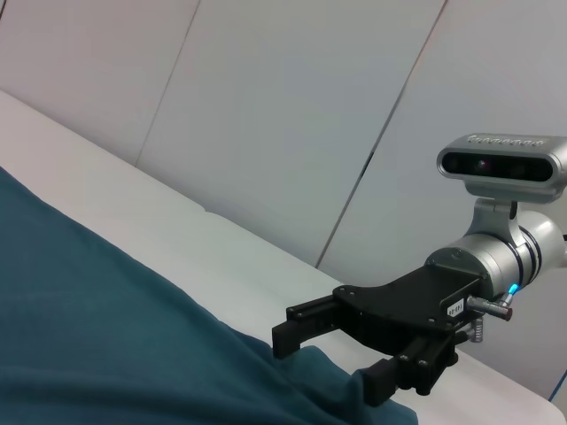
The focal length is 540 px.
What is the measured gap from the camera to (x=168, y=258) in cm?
60.5

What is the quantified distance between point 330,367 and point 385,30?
54.8cm

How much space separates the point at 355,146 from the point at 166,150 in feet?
1.139

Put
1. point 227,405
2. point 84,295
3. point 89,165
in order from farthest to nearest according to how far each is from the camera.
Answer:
point 89,165, point 84,295, point 227,405

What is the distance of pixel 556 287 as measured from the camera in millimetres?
741

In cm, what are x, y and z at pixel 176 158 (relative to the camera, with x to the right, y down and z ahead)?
(-18.0, -10.4, 96.5)

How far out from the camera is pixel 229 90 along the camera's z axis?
92.1 centimetres

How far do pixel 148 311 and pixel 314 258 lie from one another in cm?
44.9

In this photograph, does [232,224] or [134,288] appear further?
[232,224]

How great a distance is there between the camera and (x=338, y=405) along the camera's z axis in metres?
0.411

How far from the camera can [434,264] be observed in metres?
0.406

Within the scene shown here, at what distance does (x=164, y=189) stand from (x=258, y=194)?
156 mm

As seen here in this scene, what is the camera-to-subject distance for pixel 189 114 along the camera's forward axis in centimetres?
95.2

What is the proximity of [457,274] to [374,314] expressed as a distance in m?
0.083

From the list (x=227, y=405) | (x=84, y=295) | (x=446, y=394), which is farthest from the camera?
(x=446, y=394)

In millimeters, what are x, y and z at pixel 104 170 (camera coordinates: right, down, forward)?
(-271, -72, 849)

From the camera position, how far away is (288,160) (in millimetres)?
886

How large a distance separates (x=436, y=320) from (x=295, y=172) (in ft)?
1.911

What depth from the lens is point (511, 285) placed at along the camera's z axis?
1.289 feet

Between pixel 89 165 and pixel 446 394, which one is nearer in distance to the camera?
pixel 446 394

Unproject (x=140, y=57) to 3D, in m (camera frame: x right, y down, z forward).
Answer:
(-0.247, -0.287, 0.980)

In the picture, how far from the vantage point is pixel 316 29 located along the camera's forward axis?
85.8cm

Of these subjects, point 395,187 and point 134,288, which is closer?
point 134,288
